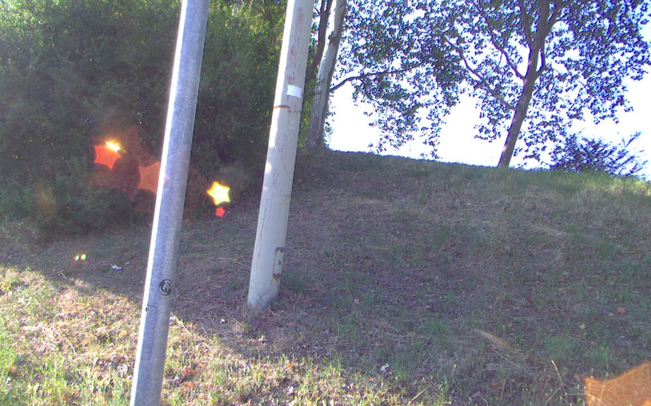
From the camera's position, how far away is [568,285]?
648cm

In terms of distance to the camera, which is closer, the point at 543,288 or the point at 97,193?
the point at 543,288

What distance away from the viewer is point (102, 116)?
8843mm

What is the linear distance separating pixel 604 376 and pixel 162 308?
457 cm

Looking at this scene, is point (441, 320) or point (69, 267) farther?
point (69, 267)

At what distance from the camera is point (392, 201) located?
1029 centimetres

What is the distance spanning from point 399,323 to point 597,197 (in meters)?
6.20

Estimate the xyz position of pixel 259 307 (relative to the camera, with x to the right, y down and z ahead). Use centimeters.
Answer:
(-75, 115, 545)

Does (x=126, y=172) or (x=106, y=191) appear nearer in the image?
(x=106, y=191)

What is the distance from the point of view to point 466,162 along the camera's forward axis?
1316cm

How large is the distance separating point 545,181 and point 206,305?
315 inches

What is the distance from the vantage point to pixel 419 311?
5.60m

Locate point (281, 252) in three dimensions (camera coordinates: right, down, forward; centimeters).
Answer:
(-50, 55, 561)

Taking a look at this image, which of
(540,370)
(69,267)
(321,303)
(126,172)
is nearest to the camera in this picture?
(540,370)

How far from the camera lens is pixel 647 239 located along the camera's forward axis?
7978 millimetres

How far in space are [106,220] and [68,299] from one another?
303 centimetres

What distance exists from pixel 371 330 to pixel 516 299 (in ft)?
6.63

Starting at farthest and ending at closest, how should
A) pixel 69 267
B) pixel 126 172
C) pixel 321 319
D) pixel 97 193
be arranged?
pixel 126 172 > pixel 97 193 > pixel 69 267 > pixel 321 319

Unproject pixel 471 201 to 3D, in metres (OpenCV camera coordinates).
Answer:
(2.89, -0.02, 10.04)

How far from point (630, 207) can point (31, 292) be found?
9.90 metres

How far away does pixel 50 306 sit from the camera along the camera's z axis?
233 inches

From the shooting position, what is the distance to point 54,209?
8151 mm

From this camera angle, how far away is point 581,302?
598cm
